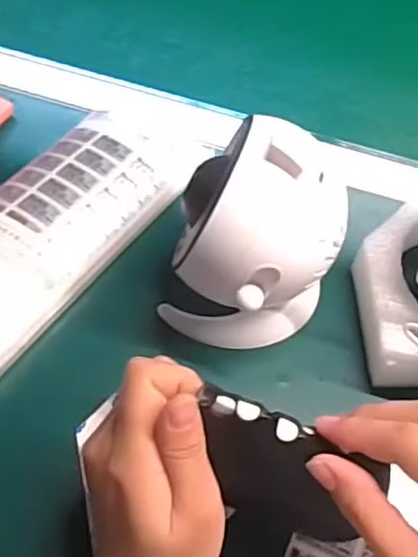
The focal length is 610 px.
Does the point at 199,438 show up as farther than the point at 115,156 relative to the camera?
No

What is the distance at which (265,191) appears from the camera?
0.327 metres

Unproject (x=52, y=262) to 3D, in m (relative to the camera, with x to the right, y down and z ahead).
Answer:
(-0.103, -0.011, 0.412)

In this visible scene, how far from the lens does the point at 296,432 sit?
26.4 cm

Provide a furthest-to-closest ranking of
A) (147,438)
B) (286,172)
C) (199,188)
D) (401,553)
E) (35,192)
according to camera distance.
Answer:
1. (35,192)
2. (199,188)
3. (286,172)
4. (147,438)
5. (401,553)

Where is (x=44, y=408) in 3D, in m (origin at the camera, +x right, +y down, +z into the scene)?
(-0.106, 0.083, 0.405)

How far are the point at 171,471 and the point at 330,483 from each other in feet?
0.216

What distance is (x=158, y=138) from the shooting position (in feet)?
1.546

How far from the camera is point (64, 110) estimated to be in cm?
52.2

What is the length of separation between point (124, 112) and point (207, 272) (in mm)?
210

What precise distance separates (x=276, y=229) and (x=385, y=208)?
0.516 feet

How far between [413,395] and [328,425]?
6.25 inches

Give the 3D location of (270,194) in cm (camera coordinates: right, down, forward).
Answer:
(3.4, -4.6, 32.7)

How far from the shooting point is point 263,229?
0.331 metres

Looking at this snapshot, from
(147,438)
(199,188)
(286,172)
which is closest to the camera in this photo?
(147,438)

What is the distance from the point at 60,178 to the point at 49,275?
79 millimetres

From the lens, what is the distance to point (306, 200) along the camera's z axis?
330 mm

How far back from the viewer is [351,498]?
245 millimetres

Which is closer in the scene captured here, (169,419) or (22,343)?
(169,419)

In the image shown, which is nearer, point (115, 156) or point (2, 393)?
point (2, 393)

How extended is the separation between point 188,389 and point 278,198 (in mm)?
121

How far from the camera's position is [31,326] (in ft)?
1.316

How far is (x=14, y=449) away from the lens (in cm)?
39.2
